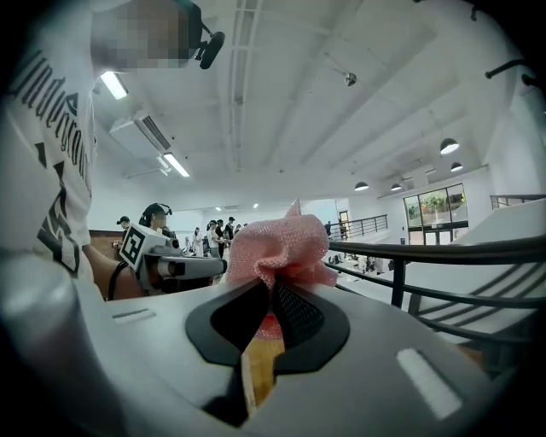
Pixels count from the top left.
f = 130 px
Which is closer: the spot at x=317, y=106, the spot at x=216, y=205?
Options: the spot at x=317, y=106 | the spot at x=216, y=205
the spot at x=317, y=106
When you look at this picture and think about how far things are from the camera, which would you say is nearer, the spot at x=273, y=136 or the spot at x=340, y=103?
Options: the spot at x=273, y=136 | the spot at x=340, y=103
the spot at x=340, y=103
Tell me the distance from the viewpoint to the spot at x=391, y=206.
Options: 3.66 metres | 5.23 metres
5.23 metres
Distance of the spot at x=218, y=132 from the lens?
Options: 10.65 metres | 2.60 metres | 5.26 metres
2.60 metres
